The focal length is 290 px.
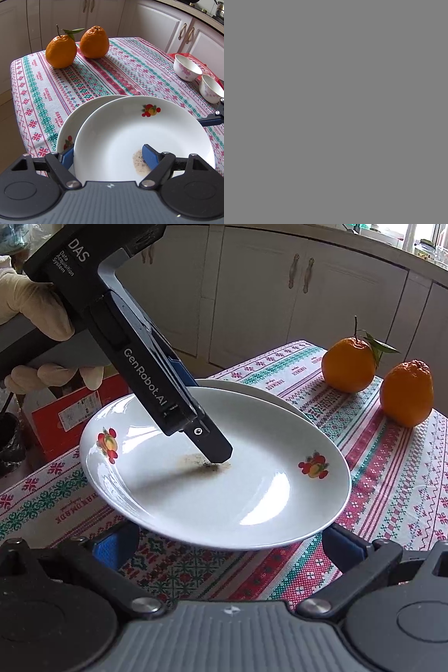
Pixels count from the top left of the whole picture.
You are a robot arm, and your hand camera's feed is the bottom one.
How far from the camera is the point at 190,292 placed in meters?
1.238

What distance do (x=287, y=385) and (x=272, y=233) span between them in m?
0.878

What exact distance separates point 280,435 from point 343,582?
147mm

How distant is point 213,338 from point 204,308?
0.507 feet

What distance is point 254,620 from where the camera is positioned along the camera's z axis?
0.165ft

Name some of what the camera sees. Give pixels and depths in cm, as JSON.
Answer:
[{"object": "held plate", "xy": [210, 499], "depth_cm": 16.0}, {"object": "red box", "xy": [59, 418], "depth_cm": 67.7}]

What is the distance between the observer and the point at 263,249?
926mm

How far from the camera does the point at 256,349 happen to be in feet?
3.963

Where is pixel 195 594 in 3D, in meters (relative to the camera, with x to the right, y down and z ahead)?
(-0.019, 0.094, 0.170)

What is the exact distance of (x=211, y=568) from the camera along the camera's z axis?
0.608ft

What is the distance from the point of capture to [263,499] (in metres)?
0.166

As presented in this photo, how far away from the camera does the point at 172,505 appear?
5.93 inches

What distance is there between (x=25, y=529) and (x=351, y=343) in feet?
1.393

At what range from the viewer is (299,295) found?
0.960 m

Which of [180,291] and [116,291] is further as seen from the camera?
[180,291]

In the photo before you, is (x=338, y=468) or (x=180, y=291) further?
(x=180, y=291)

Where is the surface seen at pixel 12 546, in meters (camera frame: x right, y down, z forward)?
(-0.070, 0.032, 0.072)

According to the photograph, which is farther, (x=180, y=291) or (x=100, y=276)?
(x=180, y=291)
